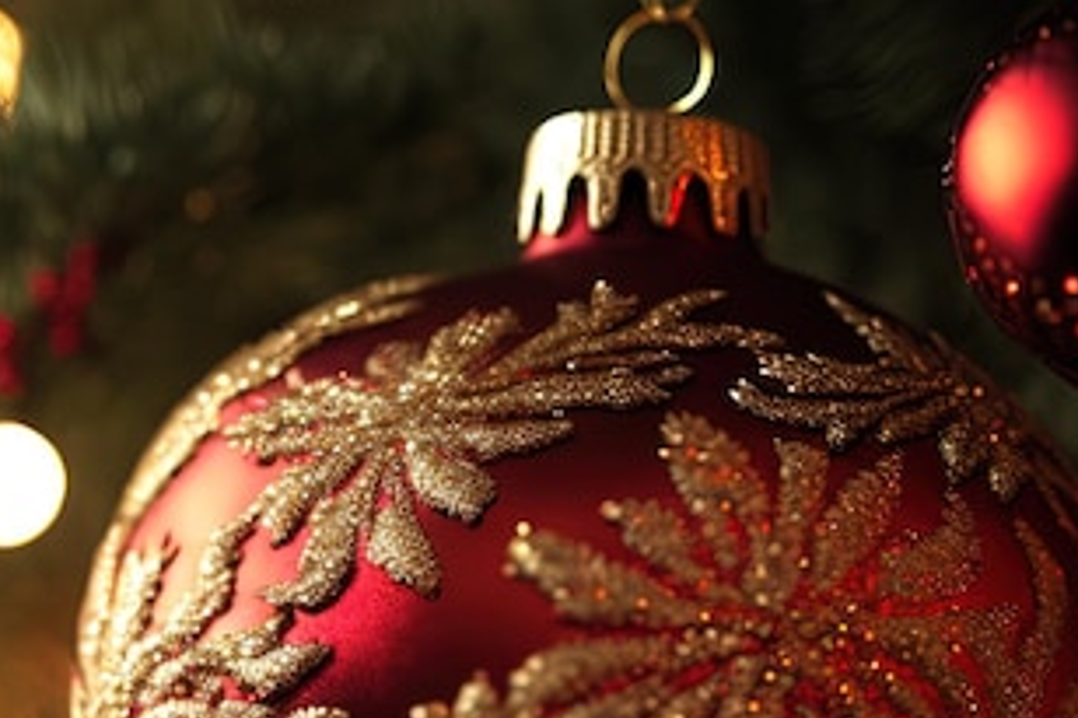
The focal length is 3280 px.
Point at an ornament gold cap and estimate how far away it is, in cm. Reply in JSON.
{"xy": [645, 159], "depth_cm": 25.9}
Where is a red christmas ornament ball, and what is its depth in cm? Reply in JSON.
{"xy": [600, 691], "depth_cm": 23.3}
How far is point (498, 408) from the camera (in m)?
0.241
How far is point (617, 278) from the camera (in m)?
0.250
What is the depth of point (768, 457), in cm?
23.6
